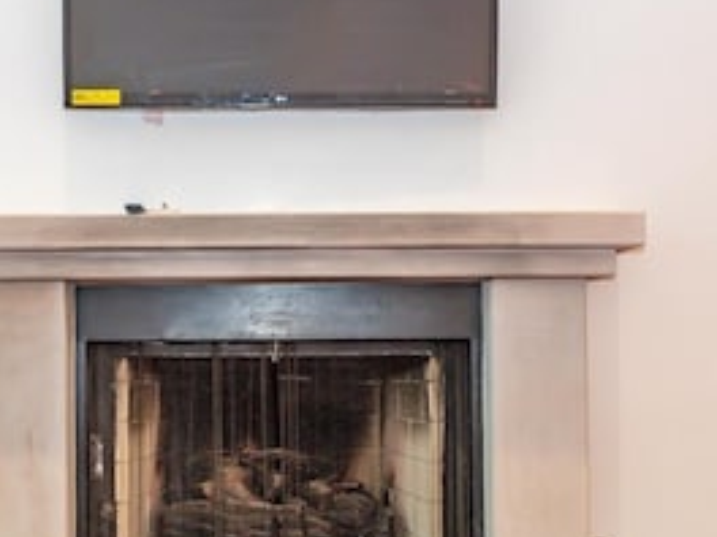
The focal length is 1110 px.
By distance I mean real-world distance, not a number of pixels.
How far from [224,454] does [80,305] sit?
1.85 ft

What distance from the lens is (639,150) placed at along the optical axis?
308 cm

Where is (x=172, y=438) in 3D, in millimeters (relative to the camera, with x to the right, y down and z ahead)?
(-511, 465, 2976)

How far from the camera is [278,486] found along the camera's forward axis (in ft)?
9.81

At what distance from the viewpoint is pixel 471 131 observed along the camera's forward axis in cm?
305

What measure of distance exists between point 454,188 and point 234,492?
3.34ft

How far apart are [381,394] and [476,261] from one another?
461 millimetres

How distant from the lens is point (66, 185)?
9.64 feet

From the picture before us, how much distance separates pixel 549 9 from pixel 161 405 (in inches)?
58.9

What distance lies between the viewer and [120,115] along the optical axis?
2966 millimetres

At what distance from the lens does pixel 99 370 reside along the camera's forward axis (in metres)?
2.94

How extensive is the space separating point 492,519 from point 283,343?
721mm

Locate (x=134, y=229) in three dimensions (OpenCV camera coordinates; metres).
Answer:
(-0.56, -0.10, 2.73)

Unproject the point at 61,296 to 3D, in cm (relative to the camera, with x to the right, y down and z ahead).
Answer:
(-77, 7, 282)

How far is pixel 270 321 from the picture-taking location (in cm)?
296

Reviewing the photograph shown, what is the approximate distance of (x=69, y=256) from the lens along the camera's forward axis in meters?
2.78

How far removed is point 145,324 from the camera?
2926mm

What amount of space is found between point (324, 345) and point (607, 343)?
757mm
